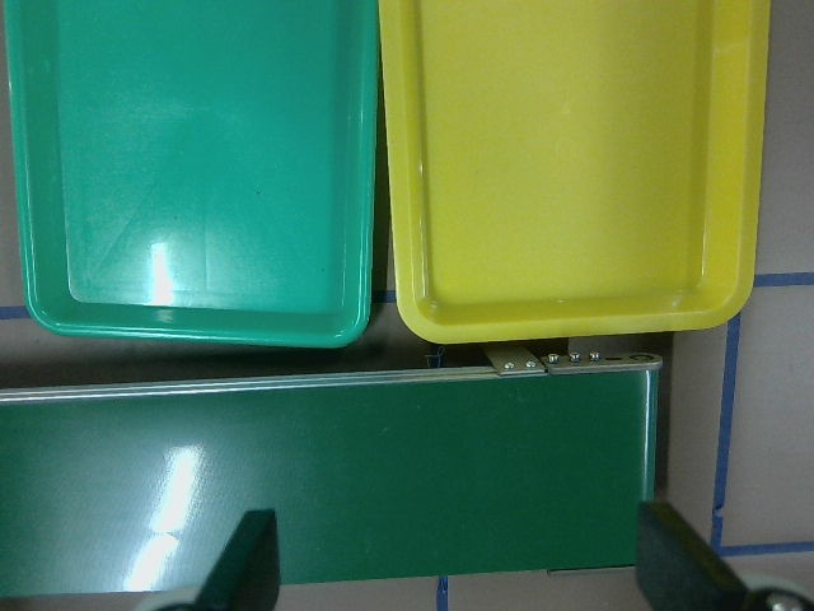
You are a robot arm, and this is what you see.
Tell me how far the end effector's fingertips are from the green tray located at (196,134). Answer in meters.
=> 0.367
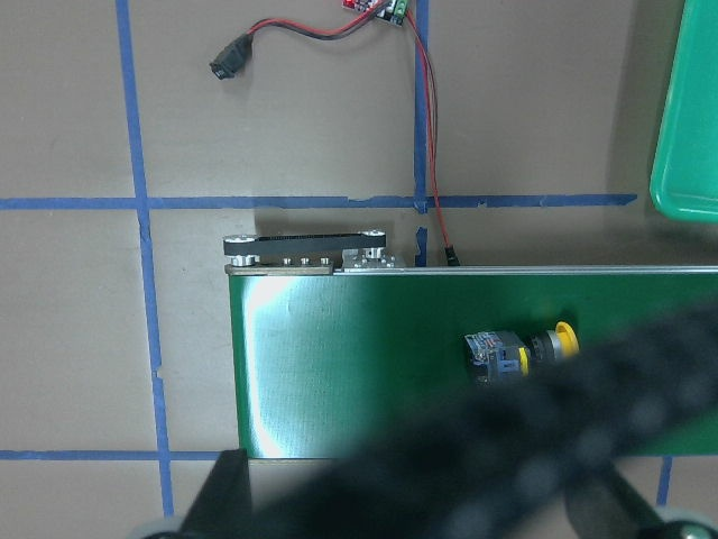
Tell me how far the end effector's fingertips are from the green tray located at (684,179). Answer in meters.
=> 0.406
